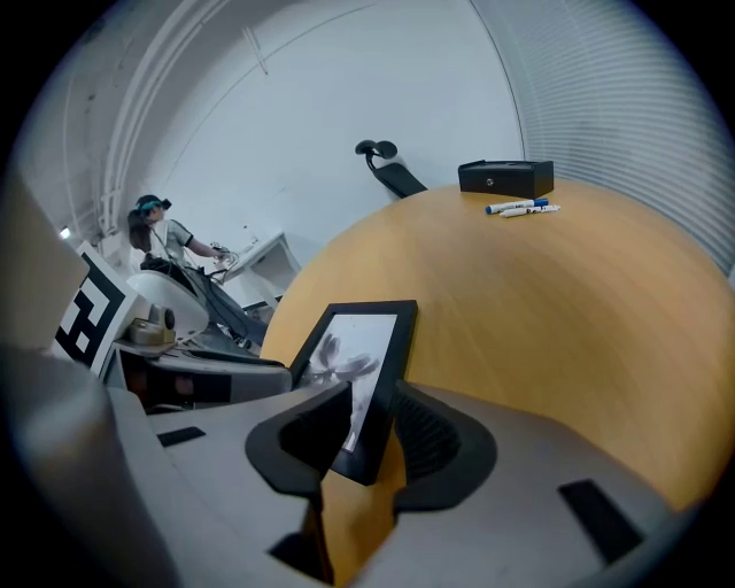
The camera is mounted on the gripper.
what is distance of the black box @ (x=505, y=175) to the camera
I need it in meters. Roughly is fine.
0.32 meters
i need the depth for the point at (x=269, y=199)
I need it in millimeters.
1353 millimeters
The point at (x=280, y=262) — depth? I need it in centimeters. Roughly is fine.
178 centimeters
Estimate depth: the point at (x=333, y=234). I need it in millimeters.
1544 millimeters
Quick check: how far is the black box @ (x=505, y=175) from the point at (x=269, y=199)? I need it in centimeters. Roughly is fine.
175 centimeters
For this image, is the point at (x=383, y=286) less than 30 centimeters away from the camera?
yes
